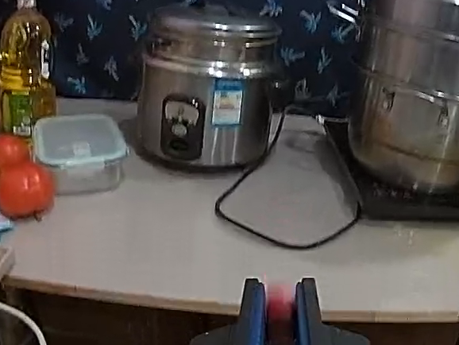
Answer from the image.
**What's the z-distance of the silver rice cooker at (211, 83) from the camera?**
751 millimetres.

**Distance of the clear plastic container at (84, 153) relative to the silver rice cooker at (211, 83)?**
225 millimetres.

